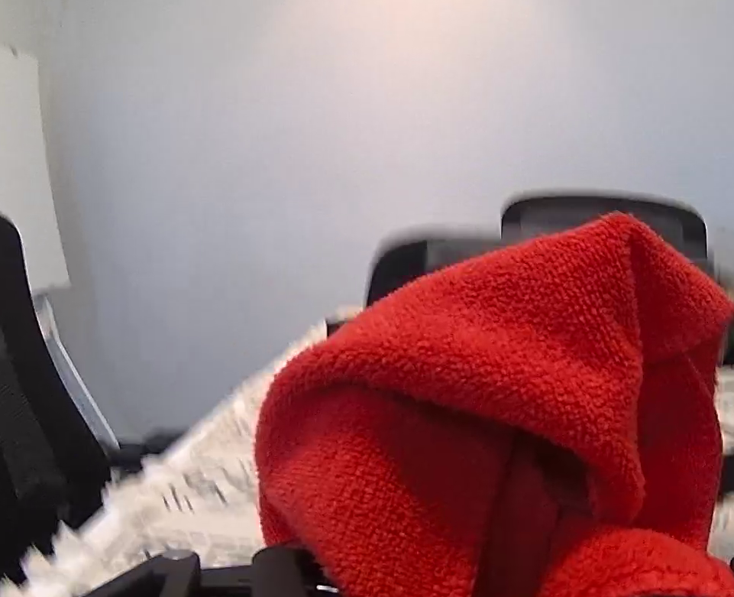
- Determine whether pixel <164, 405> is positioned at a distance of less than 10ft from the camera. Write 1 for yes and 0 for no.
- 1
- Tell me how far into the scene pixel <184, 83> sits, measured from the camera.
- ~6.6ft
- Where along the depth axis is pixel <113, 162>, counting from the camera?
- ~6.9ft
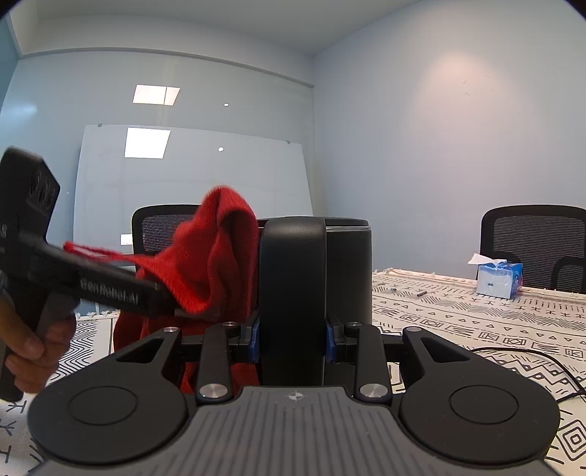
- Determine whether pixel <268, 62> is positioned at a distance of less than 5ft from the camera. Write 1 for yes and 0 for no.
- 0
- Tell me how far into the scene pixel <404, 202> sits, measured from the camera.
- ~5.9ft
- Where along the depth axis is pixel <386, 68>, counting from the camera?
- ~5.7ft
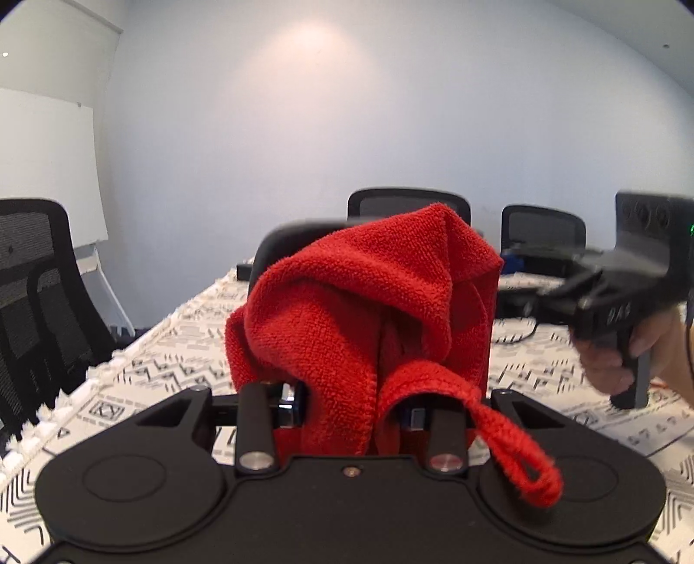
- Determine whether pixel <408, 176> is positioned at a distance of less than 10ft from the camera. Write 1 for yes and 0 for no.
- 1
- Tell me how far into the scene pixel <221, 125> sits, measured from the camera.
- ~5.5ft
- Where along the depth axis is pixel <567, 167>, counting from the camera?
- ~5.7ft
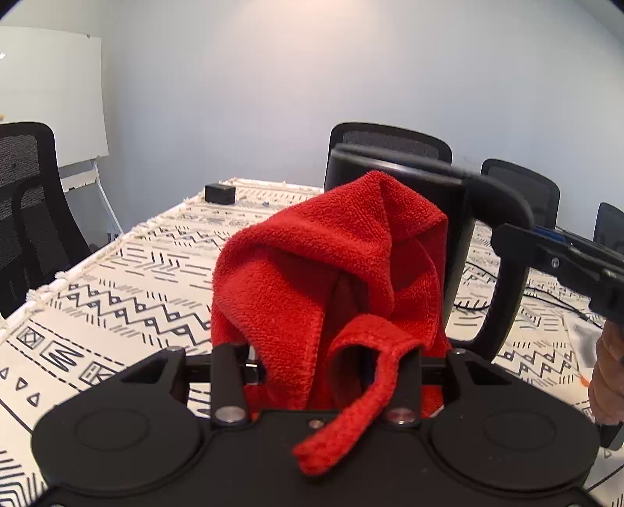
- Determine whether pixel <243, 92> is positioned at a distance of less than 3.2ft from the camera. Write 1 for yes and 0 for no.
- 0
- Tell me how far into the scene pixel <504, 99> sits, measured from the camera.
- ~4.6ft
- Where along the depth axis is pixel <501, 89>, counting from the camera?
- ~4.5ft
